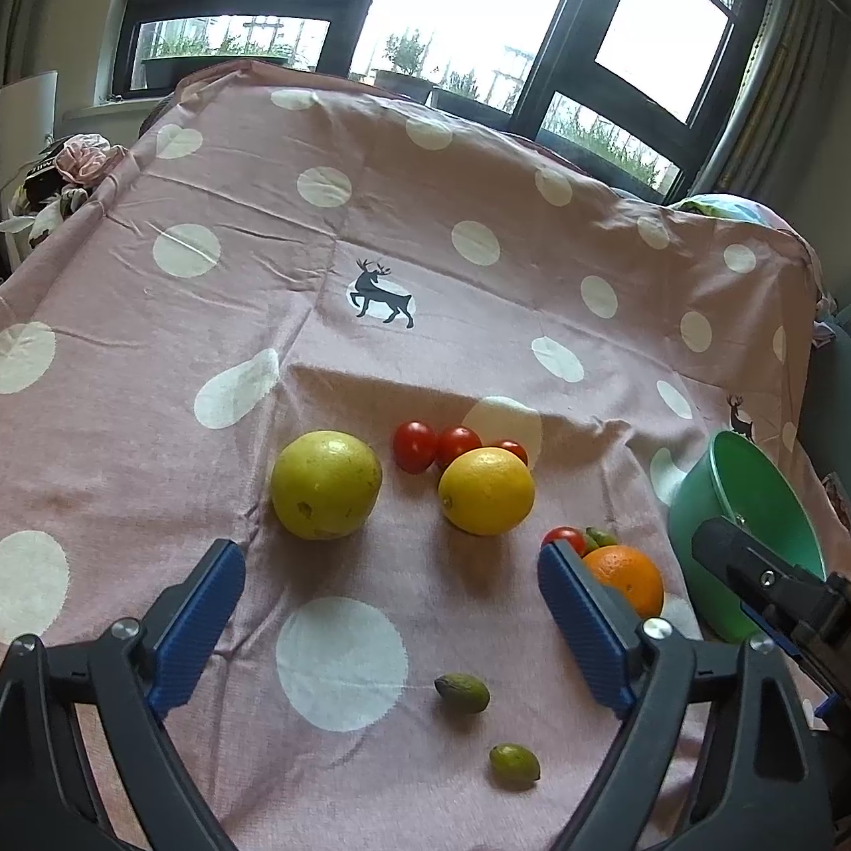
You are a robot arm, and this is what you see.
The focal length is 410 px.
<question>is the yellow-green fruit thinner than 100 mm across
Options: Yes | No</question>
<answer>Yes</answer>
<question>Determine the physical width of the yellow lemon.
Options: 51 mm | 29 mm</question>
<answer>51 mm</answer>
<question>What's the 3D distance the yellow-green fruit near x=325, y=483 to the bowl near x=727, y=505?
Options: 464 mm | 249 mm</question>
<answer>249 mm</answer>
<question>Distance between the yellow lemon near x=486, y=490 and the orange near x=628, y=578 please
Options: 93 mm | 53 mm | 30 mm | 163 mm</question>
<answer>93 mm</answer>
